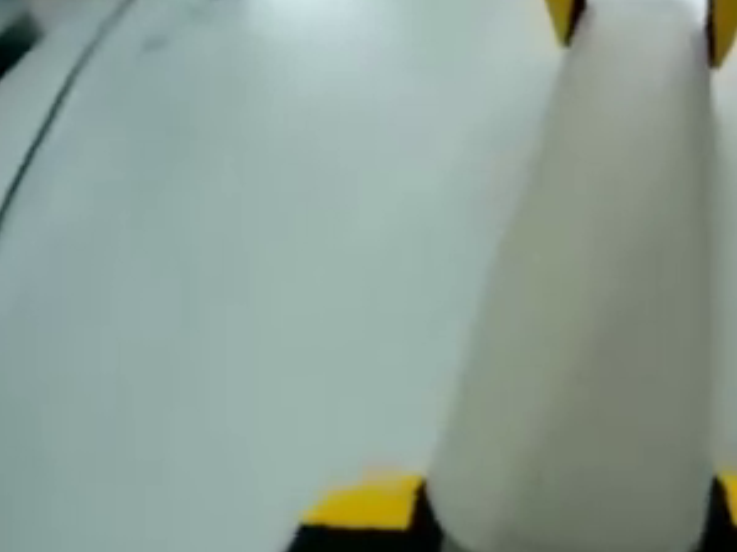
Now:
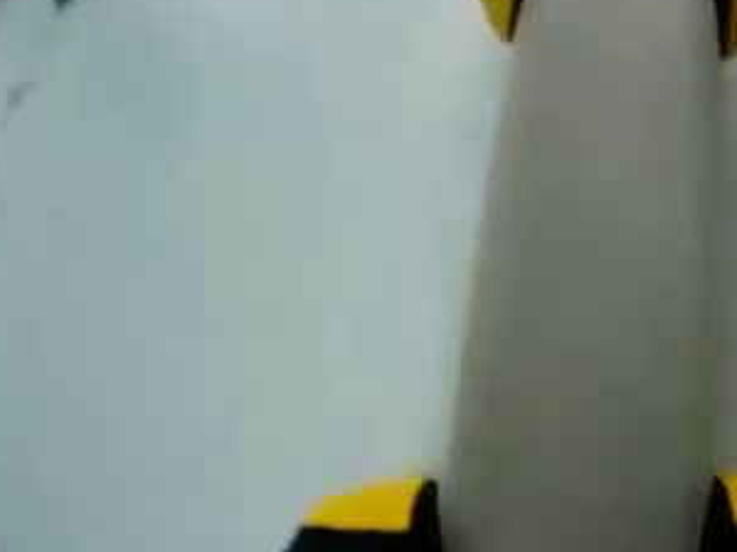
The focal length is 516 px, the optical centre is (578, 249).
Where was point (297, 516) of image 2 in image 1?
[325, 303]
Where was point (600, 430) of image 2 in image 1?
[615, 178]
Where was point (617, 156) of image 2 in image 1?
[648, 66]
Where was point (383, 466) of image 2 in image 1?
[423, 268]
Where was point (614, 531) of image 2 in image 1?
[616, 238]
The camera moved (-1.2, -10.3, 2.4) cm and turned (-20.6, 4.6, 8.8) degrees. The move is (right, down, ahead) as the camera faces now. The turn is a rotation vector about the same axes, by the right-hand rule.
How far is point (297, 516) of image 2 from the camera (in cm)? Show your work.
In image 1: (325, 303)
Lens distortion: too large to triangulate
Depth by eye ≈ 12.2 cm
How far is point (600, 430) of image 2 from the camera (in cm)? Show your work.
In image 1: (615, 178)
Lens distortion: too large to triangulate
Depth by eye ≈ 9.9 cm
